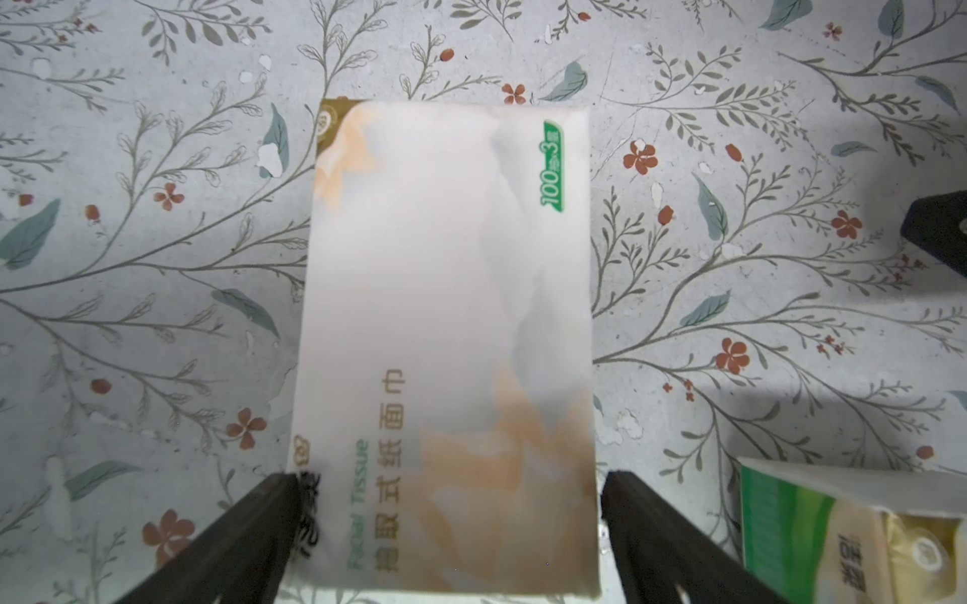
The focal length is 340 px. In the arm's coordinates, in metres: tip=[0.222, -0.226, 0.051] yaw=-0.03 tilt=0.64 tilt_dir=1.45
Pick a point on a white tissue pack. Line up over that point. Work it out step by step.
White tissue pack: at (451, 324)
Going straight down, the gripper lands at: (453, 450)
Error right in the picture: about -0.002 m
Error up in the picture: about 0.043 m
Picture right, in the arm's axes = (cos(yaw), sin(yaw)) = (cos(-0.03), sin(-0.03)) = (1.000, -0.030)
Picture up, in the arm's axes = (-sin(yaw), cos(yaw)) = (0.030, 1.000)
Move = error right * picture right + error up * picture up = -0.002 * (1.000, -0.030) + 0.043 * (0.030, 1.000) = (-0.001, 0.043) m
New position = tip + move = (0.222, -0.226) + (-0.001, 0.043) = (0.221, -0.183) m
Length of the move = sqrt((-0.001)^2 + 0.043^2) = 0.043 m
Lined up to begin with (within 0.02 m)? 0.043 >= 0.02, so no
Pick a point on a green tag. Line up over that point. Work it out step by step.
Green tag: at (553, 165)
Going straight down, the gripper lands at: (453, 450)
Error right in the picture: about 0.028 m
Error up in the picture: about 0.089 m
Picture right, in the arm's axes = (cos(yaw), sin(yaw)) = (cos(-0.03), sin(-0.03)) = (1.000, -0.030)
Picture up, in the arm's axes = (-sin(yaw), cos(yaw)) = (0.030, 1.000)
Move = error right * picture right + error up * picture up = 0.028 * (1.000, -0.030) + 0.089 * (0.030, 1.000) = (0.031, 0.088) m
New position = tip + move = (0.222, -0.226) + (0.031, 0.088) = (0.253, -0.138) m
Length of the move = sqrt(0.031^2 + 0.088^2) = 0.093 m
Lined up to begin with (within 0.02 m)? 0.093 >= 0.02, so no
